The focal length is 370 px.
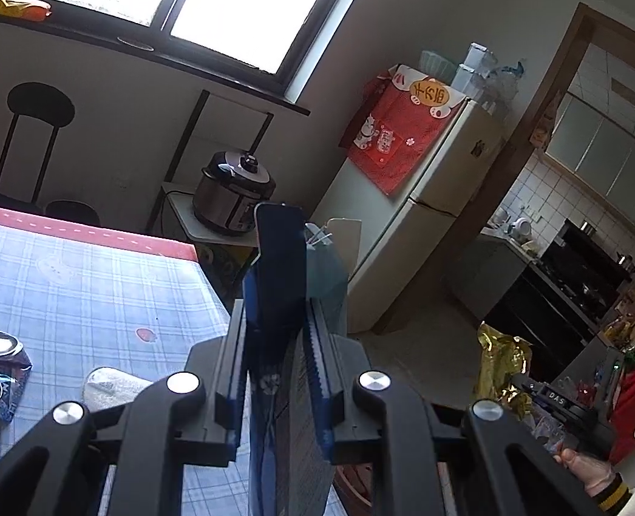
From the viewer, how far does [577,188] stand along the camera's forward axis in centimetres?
301.5

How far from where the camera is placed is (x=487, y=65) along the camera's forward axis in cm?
138.3

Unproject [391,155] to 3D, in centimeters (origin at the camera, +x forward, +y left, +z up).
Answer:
(163.9, -34.2, 45.8)

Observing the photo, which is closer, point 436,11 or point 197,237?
point 197,237

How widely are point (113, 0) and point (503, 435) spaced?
1547 millimetres

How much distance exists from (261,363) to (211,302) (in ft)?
1.777

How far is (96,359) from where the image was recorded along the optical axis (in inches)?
16.04

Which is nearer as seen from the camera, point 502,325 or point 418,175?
point 418,175

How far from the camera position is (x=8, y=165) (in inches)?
39.57

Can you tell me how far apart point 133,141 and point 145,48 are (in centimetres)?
38.5

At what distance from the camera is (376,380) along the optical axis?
7.9 centimetres

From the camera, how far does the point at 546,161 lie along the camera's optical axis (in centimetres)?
319.5

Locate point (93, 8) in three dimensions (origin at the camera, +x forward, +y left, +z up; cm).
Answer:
(95.0, 79.7, 90.0)

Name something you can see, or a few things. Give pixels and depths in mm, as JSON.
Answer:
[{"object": "white sponge", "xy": [112, 387], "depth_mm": 370}, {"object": "flattened blue box", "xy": [281, 378], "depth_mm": 105}]

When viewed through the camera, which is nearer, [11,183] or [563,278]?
[11,183]

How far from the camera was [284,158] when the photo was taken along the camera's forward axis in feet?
5.942

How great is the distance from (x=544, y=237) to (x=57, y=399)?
392.3 centimetres

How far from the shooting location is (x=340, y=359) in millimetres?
91
